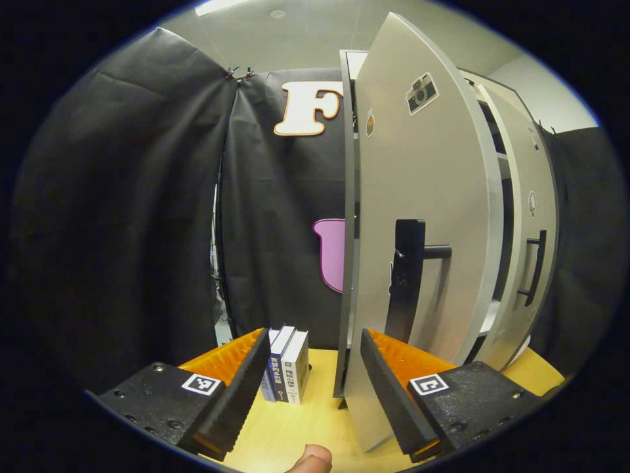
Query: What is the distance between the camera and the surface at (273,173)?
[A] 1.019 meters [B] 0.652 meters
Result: [B] 0.652 meters
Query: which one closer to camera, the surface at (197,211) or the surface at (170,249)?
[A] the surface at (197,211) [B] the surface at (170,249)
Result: [B] the surface at (170,249)
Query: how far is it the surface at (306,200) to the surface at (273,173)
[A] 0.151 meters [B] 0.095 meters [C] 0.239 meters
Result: [A] 0.151 meters
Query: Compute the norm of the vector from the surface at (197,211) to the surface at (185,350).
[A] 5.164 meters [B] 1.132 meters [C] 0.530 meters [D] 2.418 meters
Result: [C] 0.530 meters
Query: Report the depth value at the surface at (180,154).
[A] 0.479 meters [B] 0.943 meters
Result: [A] 0.479 meters
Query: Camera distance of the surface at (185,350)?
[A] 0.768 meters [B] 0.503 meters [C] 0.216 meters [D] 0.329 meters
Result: [B] 0.503 meters
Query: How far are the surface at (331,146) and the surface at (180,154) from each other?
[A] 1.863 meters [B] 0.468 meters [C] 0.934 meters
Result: [B] 0.468 meters
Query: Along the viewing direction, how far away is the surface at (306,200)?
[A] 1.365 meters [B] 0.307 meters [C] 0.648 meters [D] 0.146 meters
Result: [C] 0.648 meters
